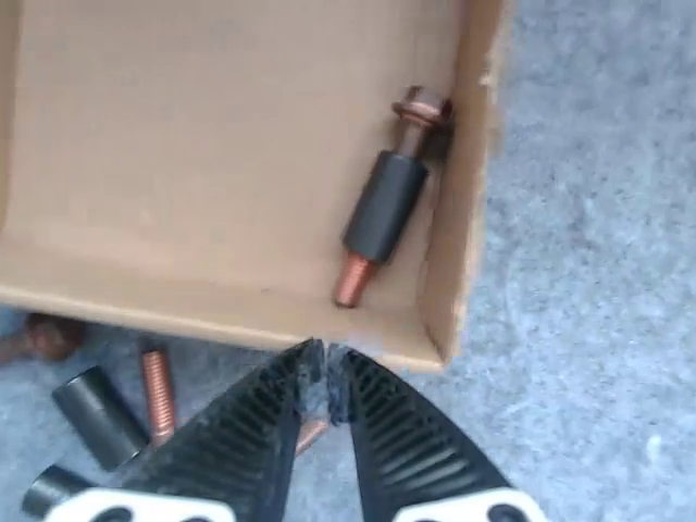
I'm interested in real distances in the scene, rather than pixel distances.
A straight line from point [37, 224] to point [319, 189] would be 4.0 inches long.
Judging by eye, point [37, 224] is 7.0 inches from the camera.
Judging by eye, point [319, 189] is 6.9 inches from the camera.
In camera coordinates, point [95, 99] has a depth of 6.8 inches.
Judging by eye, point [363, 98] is 6.7 inches from the camera.
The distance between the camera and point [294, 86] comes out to 6.7 inches.
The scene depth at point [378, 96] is 6.7 inches.
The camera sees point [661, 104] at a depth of 6.7 inches.
